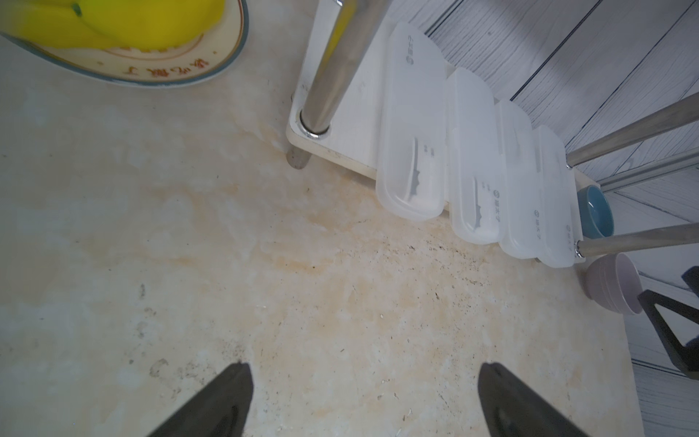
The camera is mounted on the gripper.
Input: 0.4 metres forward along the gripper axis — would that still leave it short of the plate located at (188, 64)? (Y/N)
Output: N.
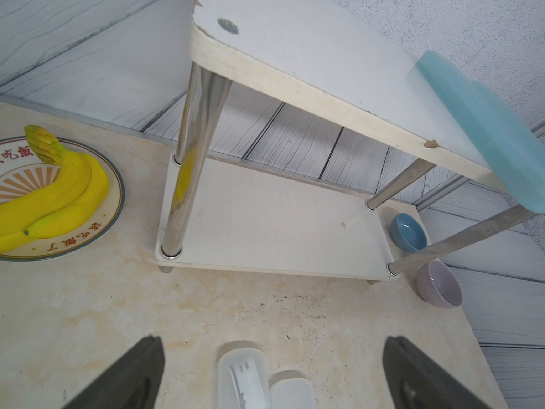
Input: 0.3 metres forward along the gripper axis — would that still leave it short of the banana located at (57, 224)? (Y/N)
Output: N.
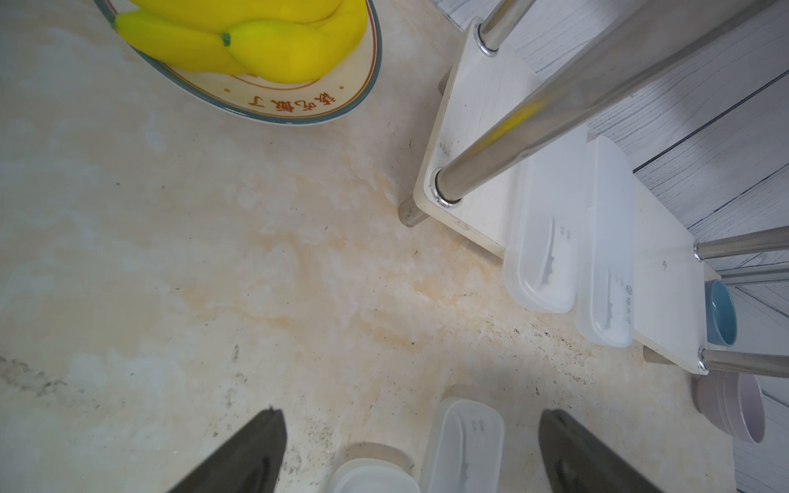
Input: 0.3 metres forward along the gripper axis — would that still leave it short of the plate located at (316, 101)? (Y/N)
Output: N.
